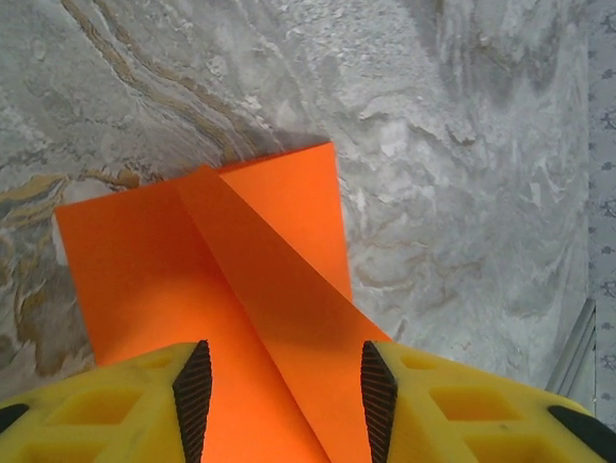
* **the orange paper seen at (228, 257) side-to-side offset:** Left by 1.5 centimetres.
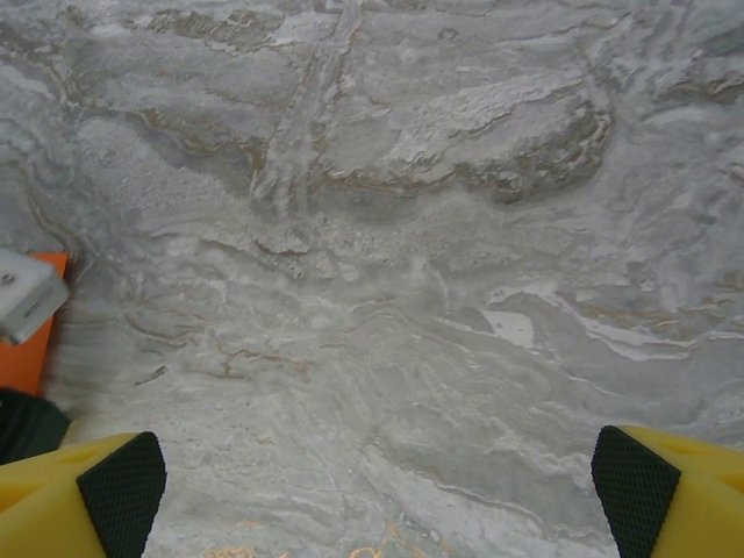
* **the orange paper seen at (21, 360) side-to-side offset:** Left by 24.1 centimetres.
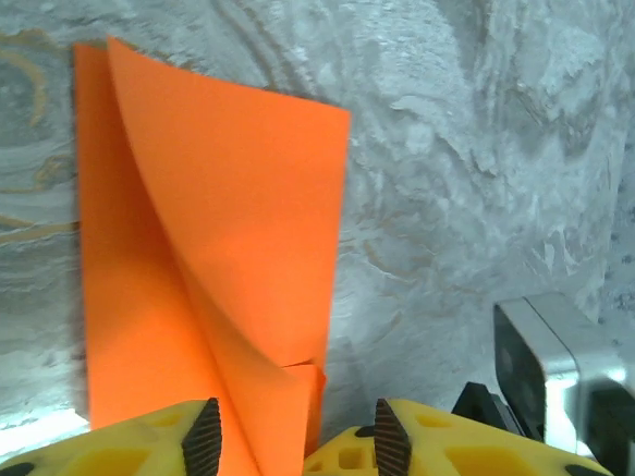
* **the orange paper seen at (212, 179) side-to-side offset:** Left by 2.6 centimetres.
